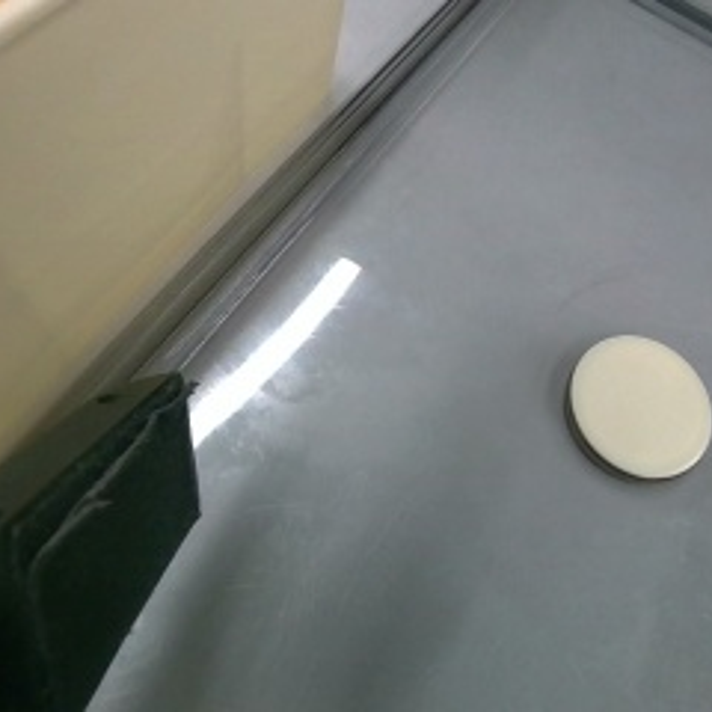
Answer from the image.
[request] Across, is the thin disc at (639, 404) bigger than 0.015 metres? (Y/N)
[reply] Y
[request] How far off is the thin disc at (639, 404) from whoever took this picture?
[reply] 0.150 metres
